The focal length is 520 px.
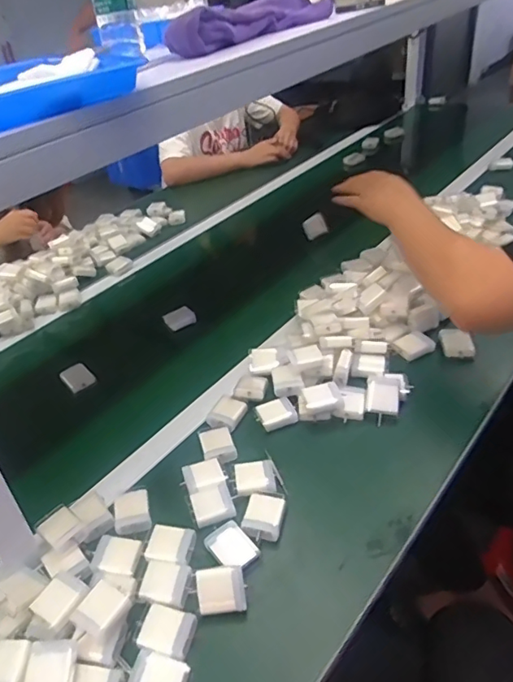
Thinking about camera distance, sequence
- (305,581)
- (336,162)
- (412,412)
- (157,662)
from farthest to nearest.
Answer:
(336,162)
(412,412)
(305,581)
(157,662)

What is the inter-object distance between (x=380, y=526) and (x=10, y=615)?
0.400 m

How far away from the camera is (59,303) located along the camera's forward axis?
1.019m

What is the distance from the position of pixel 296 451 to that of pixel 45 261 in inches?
28.99

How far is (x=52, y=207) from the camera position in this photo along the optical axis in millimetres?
1409

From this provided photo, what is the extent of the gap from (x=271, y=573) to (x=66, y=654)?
0.704 feet

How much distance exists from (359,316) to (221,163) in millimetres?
982

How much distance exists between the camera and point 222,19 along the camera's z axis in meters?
0.683

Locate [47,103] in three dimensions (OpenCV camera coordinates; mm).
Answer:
(-194, -219, 459)

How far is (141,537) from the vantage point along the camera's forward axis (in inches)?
22.88

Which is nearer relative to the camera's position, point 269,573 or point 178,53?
point 269,573

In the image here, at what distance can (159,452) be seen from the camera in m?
0.687

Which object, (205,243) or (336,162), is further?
(205,243)

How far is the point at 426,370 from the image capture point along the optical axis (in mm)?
786

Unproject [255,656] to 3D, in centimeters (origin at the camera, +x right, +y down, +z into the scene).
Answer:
(-0.3, 30.1, 49.4)

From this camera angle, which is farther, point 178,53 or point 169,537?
point 178,53

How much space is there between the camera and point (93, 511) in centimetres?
59.3

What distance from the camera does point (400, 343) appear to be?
0.827 meters

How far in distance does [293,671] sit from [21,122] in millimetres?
568

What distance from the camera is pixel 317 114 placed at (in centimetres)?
188.4

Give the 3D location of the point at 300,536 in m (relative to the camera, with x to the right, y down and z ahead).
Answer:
(0.046, 0.217, 0.582)

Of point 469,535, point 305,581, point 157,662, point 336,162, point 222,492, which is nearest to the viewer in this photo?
point 157,662

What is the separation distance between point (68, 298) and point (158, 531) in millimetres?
606
